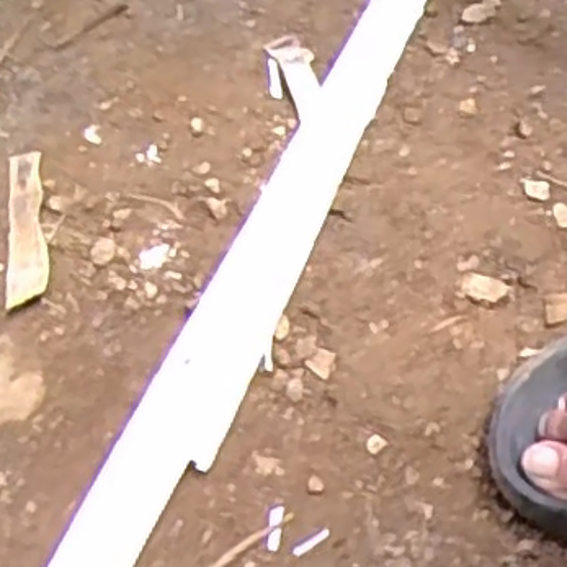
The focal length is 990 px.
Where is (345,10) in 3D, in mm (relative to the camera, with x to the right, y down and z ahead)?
(45, -198, 704)

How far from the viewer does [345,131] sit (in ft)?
2.128

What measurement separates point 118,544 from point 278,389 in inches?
4.91

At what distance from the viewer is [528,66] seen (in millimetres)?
668

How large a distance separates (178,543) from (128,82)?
1.011 feet

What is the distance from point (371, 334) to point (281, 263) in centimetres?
7.1

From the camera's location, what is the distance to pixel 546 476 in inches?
21.08

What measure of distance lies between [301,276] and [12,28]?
0.290 metres

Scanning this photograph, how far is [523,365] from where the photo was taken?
0.569 m

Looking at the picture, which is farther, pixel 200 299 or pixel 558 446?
pixel 200 299

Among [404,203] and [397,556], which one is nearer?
[397,556]

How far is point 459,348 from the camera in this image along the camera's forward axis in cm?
58.8

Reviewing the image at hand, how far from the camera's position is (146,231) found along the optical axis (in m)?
0.626

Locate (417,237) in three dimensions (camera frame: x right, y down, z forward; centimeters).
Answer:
(8.4, -2.9, 61.7)

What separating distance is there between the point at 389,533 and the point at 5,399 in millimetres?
235

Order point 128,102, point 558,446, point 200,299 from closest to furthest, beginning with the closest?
point 558,446, point 200,299, point 128,102

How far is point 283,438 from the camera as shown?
0.580m

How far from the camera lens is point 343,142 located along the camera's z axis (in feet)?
2.125

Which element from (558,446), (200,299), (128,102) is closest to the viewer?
(558,446)

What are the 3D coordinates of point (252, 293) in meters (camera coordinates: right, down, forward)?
(-0.019, 0.006, 0.605)

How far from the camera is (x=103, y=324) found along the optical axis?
0.604 meters

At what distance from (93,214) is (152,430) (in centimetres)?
14.9

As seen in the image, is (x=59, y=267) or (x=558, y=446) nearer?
(x=558, y=446)
